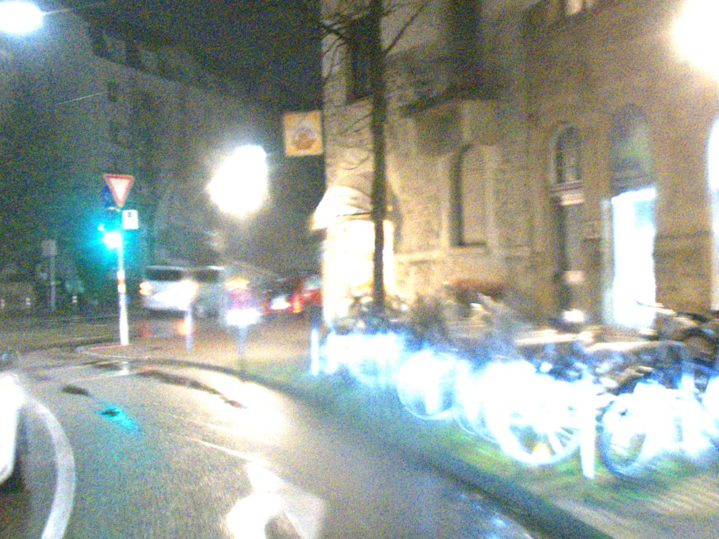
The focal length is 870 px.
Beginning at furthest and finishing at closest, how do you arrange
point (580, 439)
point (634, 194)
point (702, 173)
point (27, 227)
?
1. point (27, 227)
2. point (634, 194)
3. point (702, 173)
4. point (580, 439)

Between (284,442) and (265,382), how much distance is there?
4.41 m

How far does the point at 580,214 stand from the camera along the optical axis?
50.1 ft

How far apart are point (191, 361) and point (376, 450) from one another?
8.72 m

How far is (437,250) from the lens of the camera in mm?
18221

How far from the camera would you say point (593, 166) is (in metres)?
14.1

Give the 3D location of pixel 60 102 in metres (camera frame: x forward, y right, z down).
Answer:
(66.64, -22.33, -11.87)

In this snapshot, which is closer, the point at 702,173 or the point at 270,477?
the point at 270,477

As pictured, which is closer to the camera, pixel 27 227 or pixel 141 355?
pixel 141 355

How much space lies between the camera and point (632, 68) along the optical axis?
43.7 feet

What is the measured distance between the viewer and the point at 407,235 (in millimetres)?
19165

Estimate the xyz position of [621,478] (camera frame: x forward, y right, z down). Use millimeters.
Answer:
(6102, 1861, 1419)

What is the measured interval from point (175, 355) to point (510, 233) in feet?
22.1

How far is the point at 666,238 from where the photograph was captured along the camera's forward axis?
500 inches

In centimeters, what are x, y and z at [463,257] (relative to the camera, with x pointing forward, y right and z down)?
(1732, 208, -22)

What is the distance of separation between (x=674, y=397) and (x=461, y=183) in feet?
39.7

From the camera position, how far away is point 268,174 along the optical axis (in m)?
58.7

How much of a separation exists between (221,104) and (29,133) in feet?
96.8

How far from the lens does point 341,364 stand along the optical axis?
1135 cm

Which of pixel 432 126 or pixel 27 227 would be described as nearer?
pixel 432 126

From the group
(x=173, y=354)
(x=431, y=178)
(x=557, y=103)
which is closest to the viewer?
(x=557, y=103)

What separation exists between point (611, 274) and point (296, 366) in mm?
5253

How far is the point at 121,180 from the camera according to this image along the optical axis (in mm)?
20978
